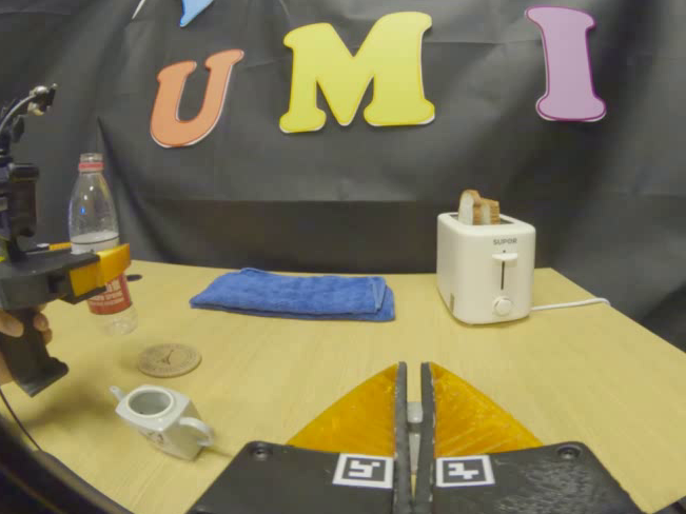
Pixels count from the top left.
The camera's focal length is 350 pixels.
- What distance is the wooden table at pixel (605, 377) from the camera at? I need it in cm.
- I'd say 27.7 centimeters.
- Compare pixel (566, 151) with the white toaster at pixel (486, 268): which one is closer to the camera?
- It looks like the white toaster at pixel (486, 268) is nearer.
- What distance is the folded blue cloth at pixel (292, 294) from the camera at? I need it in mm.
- The folded blue cloth at pixel (292, 294) sits about 618 millimeters away.
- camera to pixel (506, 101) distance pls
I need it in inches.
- About 21.6 inches.
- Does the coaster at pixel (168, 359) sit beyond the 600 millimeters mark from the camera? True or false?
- false
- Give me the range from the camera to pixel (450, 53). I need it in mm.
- Its depth is about 571 millimeters.
